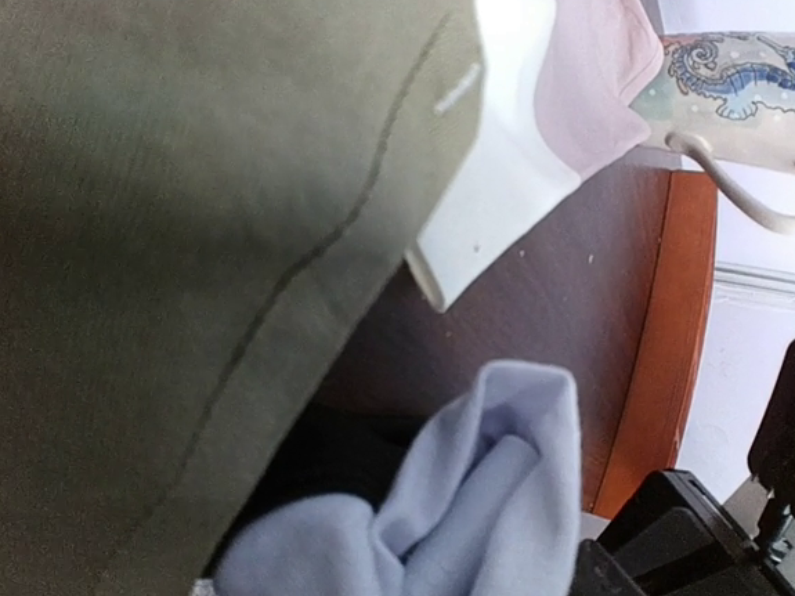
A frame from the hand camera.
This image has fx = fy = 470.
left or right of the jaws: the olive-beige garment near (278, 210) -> Left
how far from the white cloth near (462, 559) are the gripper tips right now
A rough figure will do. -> Around 0.04 meters
